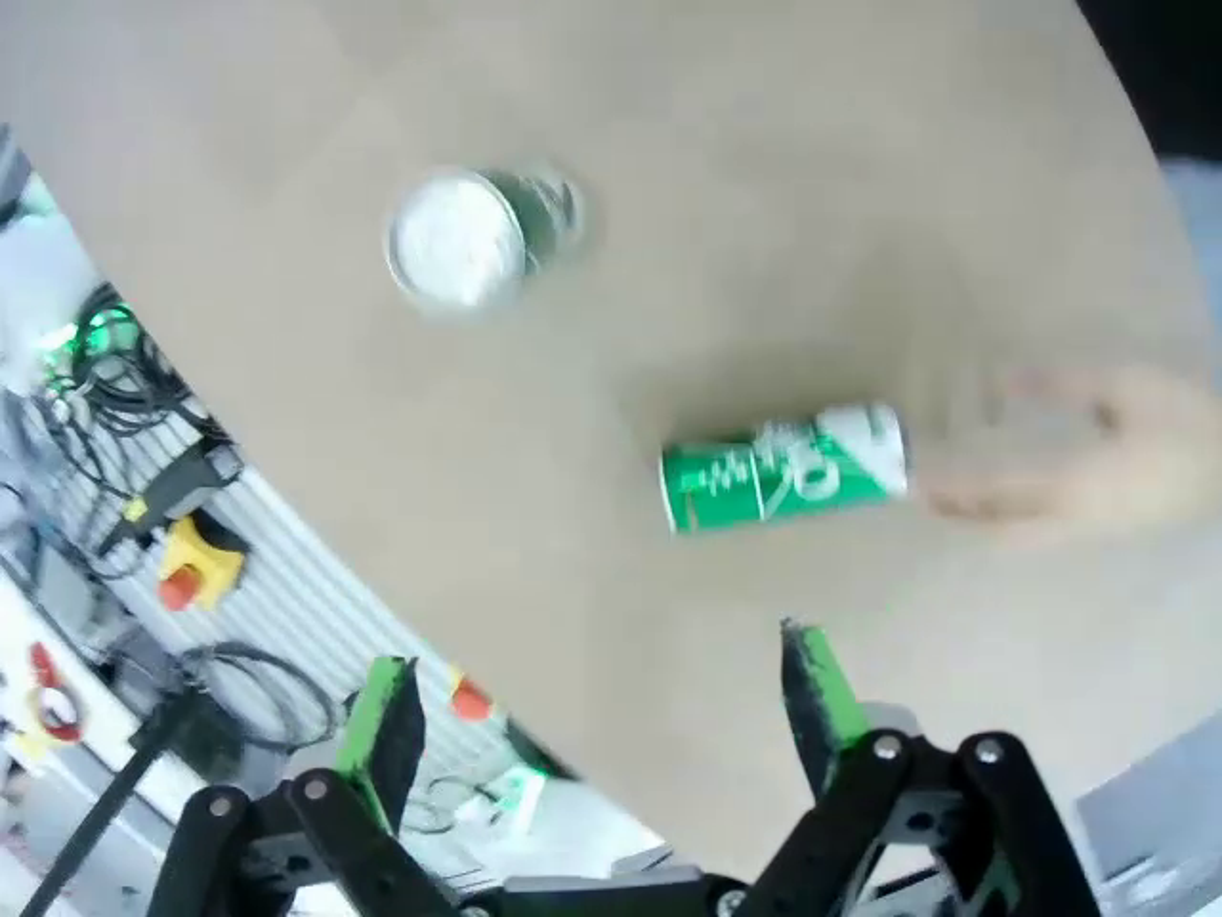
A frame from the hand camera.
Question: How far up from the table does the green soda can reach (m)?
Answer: 0.051 m

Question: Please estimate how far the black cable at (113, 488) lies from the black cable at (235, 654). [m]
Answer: 0.251 m

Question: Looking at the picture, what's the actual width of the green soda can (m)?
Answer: 0.049 m

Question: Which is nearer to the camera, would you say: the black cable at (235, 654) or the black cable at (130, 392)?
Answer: the black cable at (130, 392)

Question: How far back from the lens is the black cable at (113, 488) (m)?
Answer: 0.635 m

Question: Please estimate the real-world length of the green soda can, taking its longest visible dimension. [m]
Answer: 0.129 m

